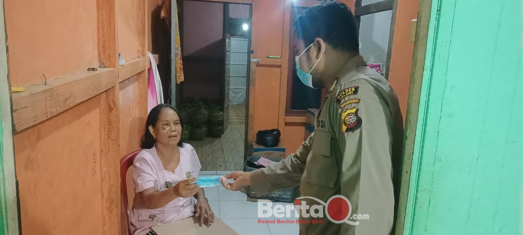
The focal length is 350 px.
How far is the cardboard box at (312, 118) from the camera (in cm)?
431.2
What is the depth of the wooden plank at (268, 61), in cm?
426.6
